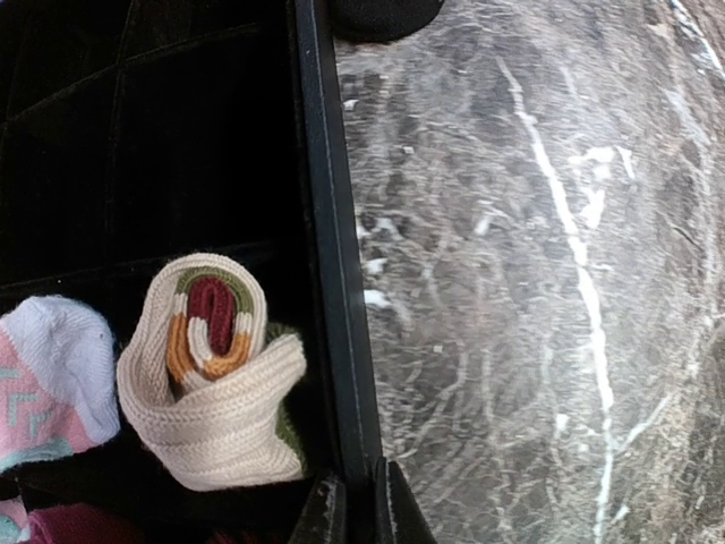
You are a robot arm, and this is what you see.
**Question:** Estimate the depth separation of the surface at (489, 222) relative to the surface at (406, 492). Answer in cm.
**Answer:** Approx. 8.1 centimetres

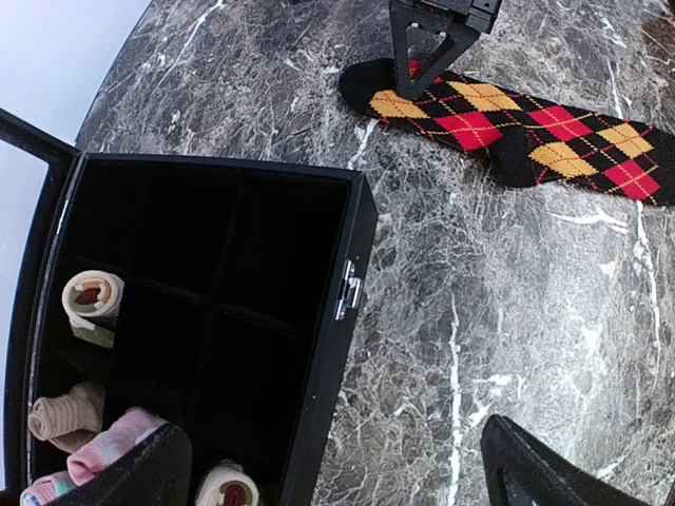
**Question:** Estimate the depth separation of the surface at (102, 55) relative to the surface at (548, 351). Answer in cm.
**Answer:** Approx. 17.9 centimetres

